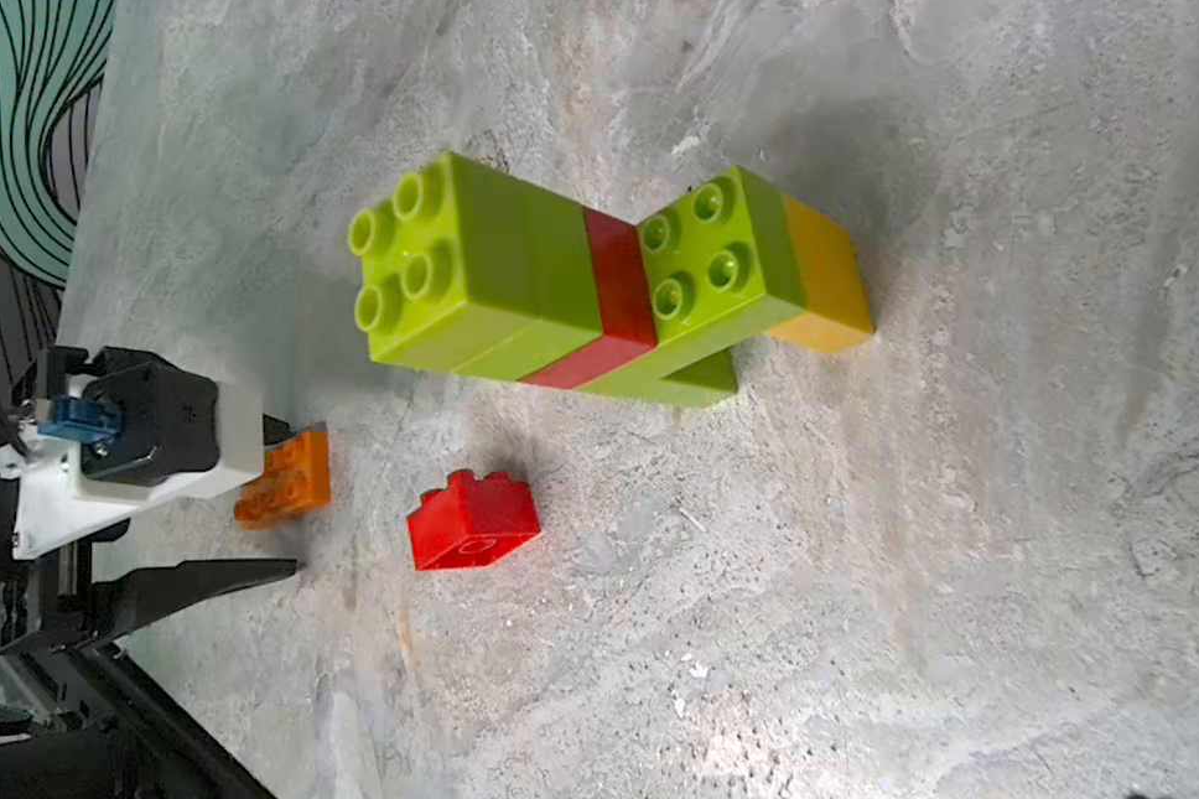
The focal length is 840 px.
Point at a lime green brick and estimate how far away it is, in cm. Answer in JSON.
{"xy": [477, 286], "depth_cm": 16.5}
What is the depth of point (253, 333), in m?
0.432
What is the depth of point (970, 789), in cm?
20.4
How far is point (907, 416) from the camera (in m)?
0.222
